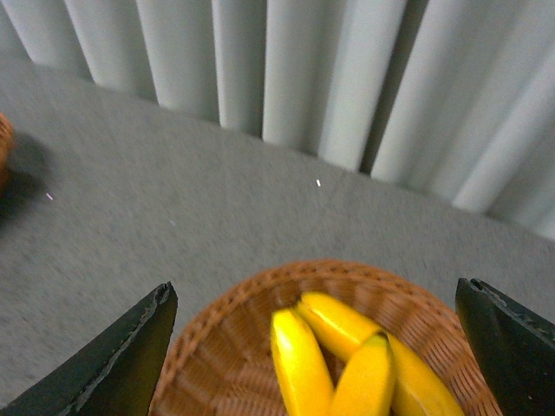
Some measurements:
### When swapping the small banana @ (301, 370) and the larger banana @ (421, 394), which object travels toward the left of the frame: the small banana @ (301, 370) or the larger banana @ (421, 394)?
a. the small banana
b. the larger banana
b.

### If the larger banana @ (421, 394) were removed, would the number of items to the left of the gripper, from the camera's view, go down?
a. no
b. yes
a.

